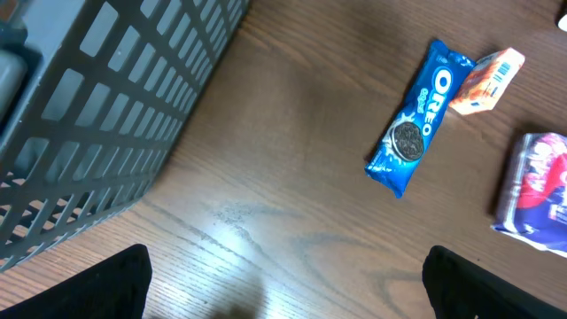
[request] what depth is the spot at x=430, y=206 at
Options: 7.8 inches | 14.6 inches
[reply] 14.6 inches
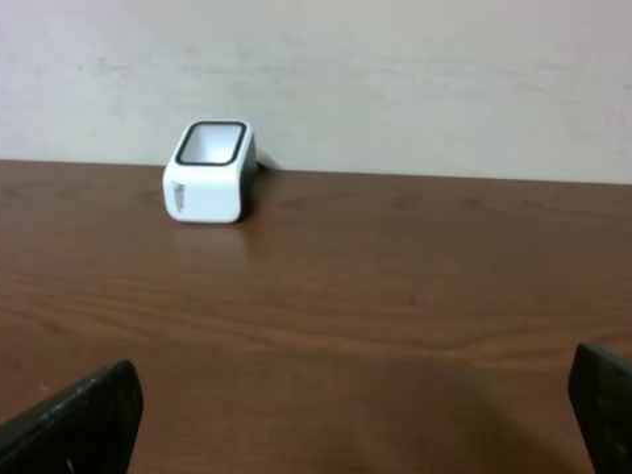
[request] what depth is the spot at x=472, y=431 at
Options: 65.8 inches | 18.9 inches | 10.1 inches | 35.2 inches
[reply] 10.1 inches
